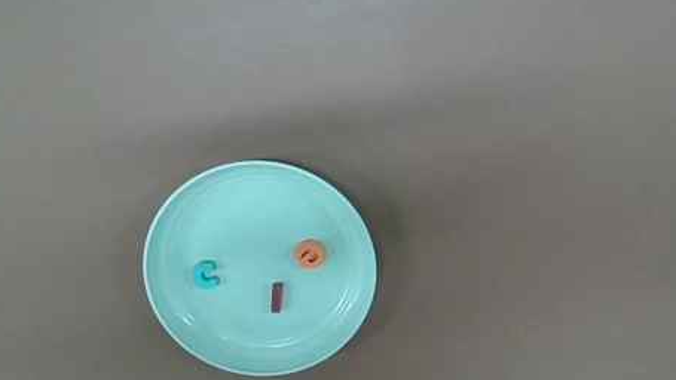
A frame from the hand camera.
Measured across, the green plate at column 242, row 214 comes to 20 cm.
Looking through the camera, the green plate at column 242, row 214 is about 50 cm away.
